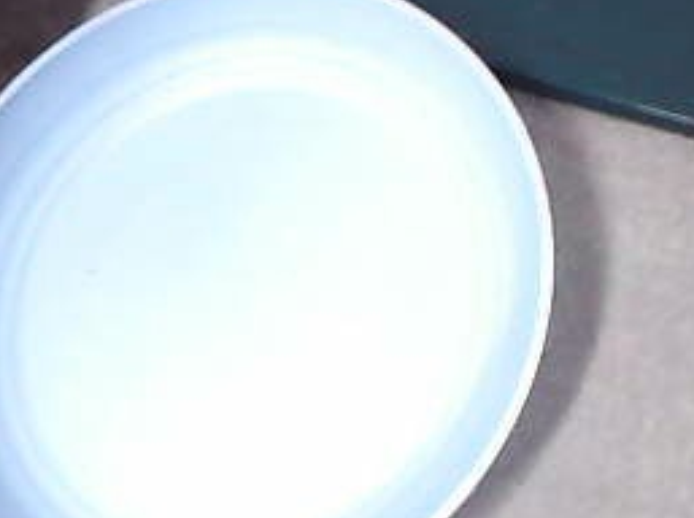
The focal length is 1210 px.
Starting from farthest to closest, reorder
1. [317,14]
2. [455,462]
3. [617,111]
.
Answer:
1. [317,14]
2. [617,111]
3. [455,462]

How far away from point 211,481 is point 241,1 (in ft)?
0.485

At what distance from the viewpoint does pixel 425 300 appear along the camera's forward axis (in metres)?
0.357

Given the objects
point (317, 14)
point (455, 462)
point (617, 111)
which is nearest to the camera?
point (455, 462)

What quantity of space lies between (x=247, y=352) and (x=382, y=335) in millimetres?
42

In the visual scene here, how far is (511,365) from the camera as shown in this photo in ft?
1.092

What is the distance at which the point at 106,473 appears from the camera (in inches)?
14.39

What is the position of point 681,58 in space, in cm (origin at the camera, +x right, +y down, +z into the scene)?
(9.5, -5.6, 35.7)

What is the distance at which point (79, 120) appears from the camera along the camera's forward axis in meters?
0.401

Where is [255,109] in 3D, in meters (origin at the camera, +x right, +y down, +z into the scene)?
(-0.029, -0.047, 0.395)

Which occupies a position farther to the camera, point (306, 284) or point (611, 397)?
point (306, 284)

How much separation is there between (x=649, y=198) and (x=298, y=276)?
104mm

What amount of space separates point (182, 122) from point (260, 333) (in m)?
0.079

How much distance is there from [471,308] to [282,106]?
0.306ft

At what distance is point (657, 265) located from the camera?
0.342m

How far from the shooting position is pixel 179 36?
0.397m

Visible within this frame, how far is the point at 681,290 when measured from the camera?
33.8 centimetres

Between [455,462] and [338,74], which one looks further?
[338,74]

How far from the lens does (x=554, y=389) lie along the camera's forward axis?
33.7cm

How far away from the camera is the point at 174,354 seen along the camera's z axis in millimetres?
372

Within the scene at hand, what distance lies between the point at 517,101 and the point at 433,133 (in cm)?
2.6

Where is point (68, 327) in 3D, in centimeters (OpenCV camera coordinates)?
(-8.9, 2.2, 38.7)

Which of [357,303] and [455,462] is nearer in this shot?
[455,462]
